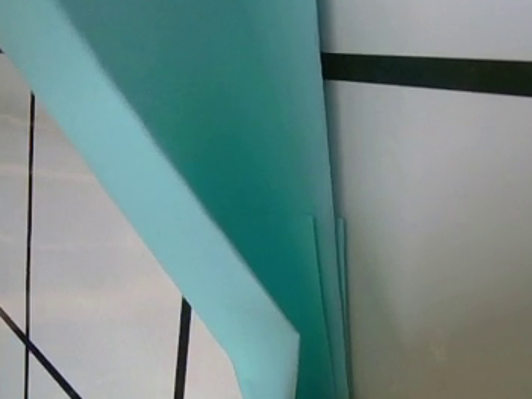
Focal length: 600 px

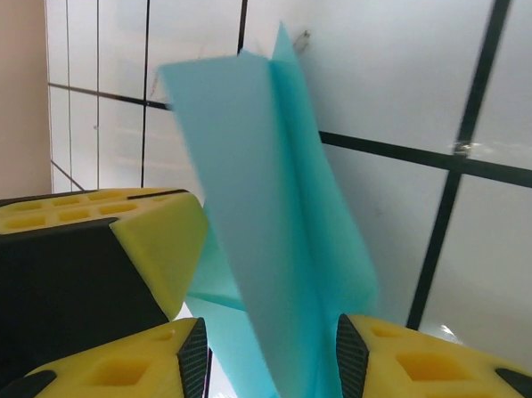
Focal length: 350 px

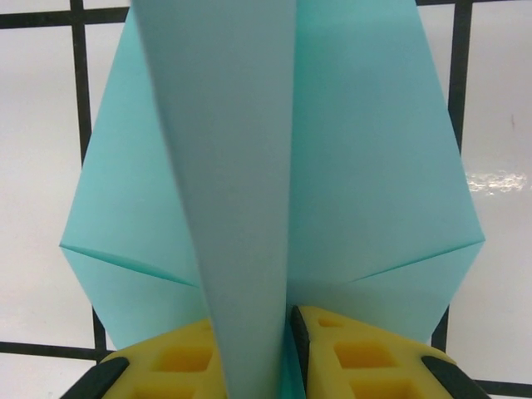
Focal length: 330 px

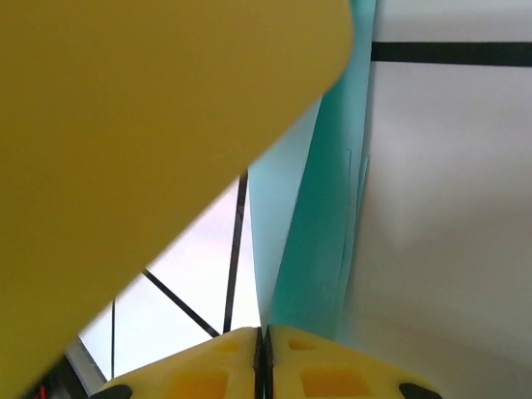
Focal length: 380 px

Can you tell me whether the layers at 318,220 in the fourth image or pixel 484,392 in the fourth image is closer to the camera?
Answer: Pixel 484,392 in the fourth image.
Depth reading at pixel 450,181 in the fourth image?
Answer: About 0.076 m.
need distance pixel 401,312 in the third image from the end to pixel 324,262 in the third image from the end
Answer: About 0.032 m.
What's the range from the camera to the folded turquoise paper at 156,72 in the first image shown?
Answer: About 0.093 m.
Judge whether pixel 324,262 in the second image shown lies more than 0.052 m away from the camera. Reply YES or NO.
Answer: YES.
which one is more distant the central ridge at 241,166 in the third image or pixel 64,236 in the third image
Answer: Pixel 64,236 in the third image.
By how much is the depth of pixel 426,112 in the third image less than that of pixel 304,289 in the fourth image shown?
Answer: 0.022 m.
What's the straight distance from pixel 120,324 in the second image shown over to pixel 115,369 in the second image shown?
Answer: About 0.027 m.
